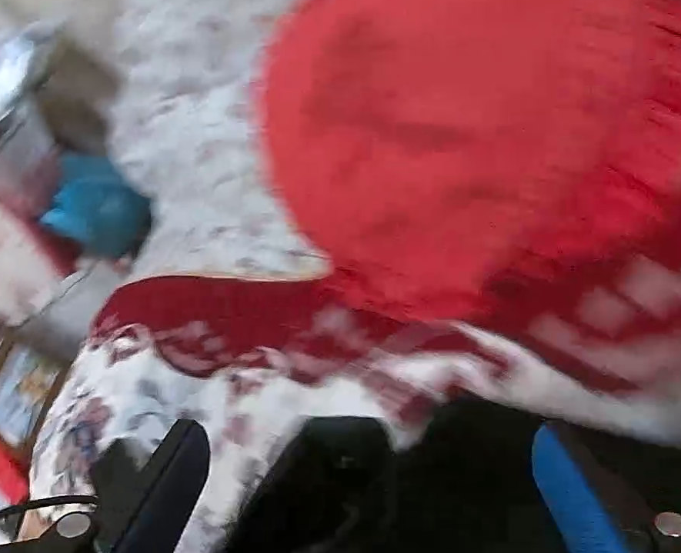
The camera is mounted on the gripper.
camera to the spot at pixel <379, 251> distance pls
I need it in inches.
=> 14.0 in
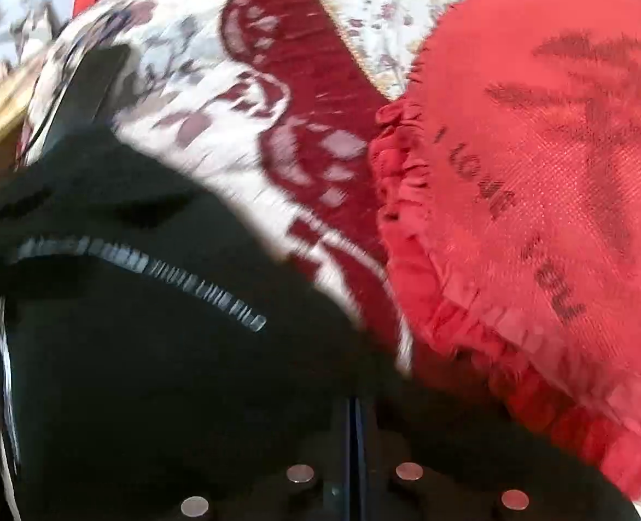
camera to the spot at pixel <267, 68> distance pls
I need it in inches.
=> 13.5 in
